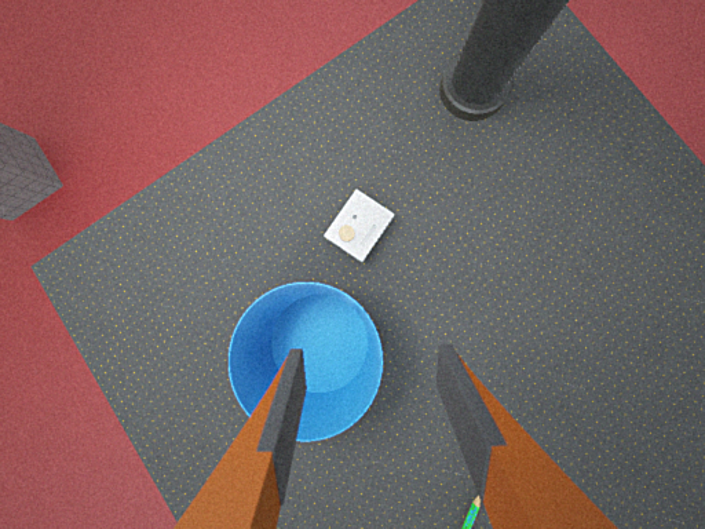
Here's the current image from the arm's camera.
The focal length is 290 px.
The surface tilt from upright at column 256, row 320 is 8 deg.
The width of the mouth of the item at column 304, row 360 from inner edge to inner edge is 15 cm.
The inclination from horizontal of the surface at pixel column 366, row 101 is 0 deg.
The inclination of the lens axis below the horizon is 85 deg.
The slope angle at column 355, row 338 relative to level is 0 deg.
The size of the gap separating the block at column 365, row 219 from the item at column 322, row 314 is 5 cm.
